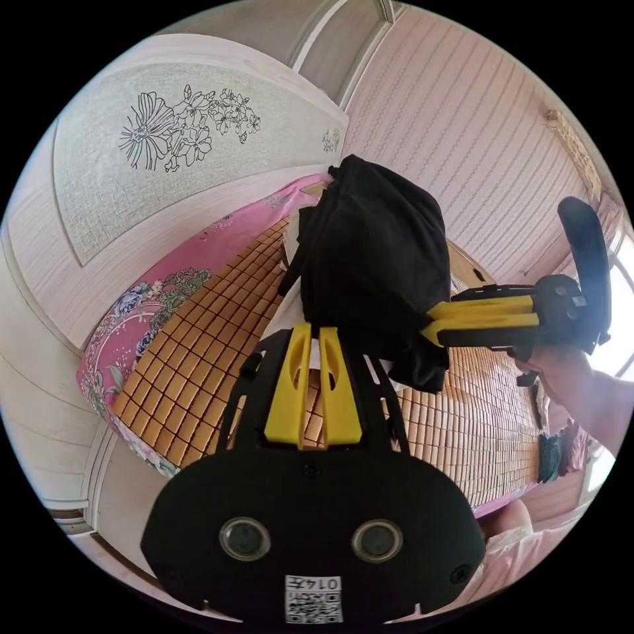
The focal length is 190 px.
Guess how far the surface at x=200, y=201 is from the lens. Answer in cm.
Roughly 41.3cm.
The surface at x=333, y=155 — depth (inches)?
Roughly 47.1in.
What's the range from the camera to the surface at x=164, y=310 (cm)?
Roughly 32.7cm.
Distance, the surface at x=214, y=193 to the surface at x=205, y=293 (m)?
Roughly 0.355m.
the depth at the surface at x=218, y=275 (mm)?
Roughly 416mm.
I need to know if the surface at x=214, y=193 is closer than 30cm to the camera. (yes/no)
No.
